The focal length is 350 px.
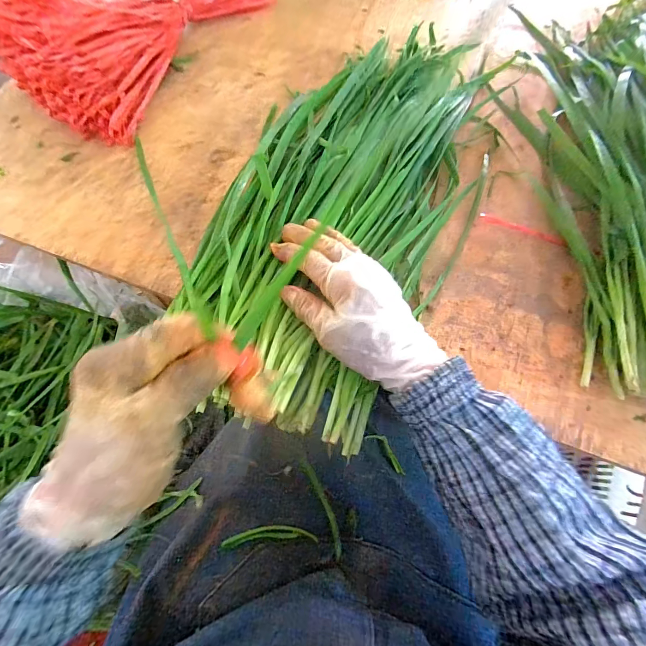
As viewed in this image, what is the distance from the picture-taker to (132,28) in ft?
1.280

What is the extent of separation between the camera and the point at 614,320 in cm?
27.8

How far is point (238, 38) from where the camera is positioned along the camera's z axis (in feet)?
1.485

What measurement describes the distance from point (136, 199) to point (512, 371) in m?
0.401

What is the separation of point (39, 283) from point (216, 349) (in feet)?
1.328

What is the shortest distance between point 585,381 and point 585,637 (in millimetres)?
180

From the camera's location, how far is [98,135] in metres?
0.388

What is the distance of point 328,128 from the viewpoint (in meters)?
0.338

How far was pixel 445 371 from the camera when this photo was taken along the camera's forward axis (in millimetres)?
215

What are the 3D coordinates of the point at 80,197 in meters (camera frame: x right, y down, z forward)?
(-0.255, -0.132, 0.364)

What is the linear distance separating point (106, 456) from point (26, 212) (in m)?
0.358

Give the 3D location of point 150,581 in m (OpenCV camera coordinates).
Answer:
(-0.148, 0.222, 0.297)

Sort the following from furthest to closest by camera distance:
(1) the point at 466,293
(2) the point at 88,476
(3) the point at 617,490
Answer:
(3) the point at 617,490 > (1) the point at 466,293 > (2) the point at 88,476

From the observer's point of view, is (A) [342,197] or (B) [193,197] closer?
(A) [342,197]

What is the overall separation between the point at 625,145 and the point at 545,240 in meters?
0.109

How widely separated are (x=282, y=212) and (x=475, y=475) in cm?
24.2

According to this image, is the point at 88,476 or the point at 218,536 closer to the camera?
the point at 88,476

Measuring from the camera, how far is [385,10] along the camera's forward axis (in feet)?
1.490

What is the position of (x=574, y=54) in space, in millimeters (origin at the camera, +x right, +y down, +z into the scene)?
(288, -309, 397)

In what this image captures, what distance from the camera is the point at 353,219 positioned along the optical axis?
1.021ft

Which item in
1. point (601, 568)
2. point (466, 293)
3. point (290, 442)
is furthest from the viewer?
point (290, 442)

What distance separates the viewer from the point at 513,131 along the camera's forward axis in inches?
14.95
